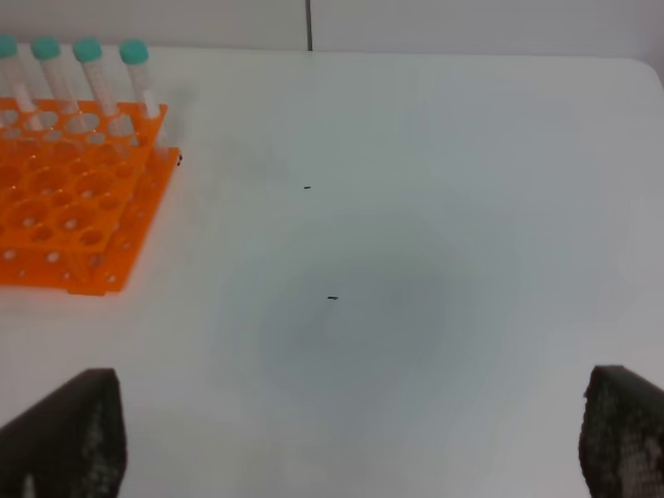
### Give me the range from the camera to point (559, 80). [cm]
65.4 centimeters

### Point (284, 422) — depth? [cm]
40.3 centimeters

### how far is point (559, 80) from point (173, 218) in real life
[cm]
41.4 centimeters

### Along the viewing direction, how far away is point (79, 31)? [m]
0.684 meters

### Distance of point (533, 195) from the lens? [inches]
21.3 inches

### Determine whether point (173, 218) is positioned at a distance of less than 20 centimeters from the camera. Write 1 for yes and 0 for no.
0

